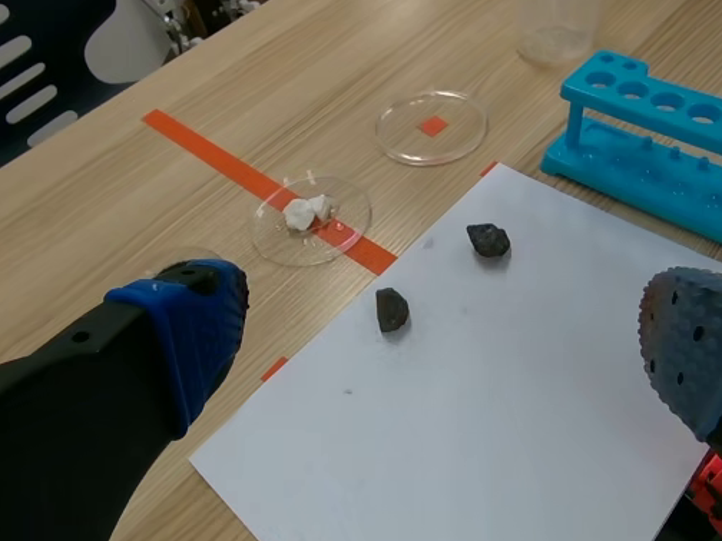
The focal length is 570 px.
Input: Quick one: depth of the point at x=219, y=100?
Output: 54.9 cm.
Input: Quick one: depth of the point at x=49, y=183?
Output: 51.3 cm.
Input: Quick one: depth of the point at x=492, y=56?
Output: 51.6 cm.
